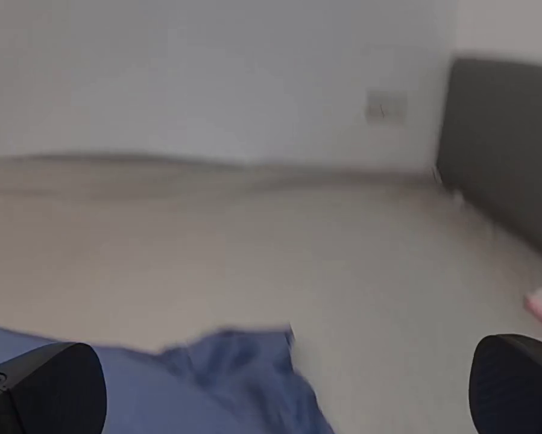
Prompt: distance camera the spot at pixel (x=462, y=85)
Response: Approximately 108.8cm

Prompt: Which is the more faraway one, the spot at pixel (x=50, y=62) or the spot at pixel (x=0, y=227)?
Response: The spot at pixel (x=50, y=62)

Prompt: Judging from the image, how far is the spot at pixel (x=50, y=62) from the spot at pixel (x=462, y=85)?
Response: Approximately 155.9cm

